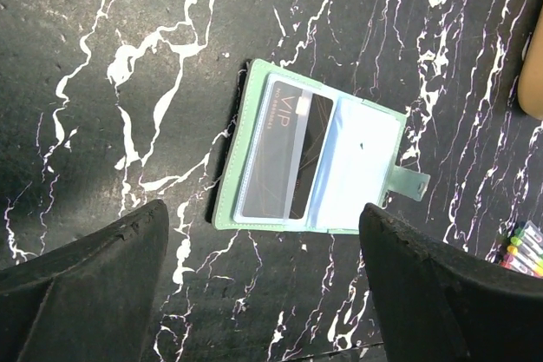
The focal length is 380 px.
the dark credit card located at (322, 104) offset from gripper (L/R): 3.8 cm to the right
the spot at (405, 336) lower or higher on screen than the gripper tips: lower
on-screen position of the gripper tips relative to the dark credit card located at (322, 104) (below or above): below
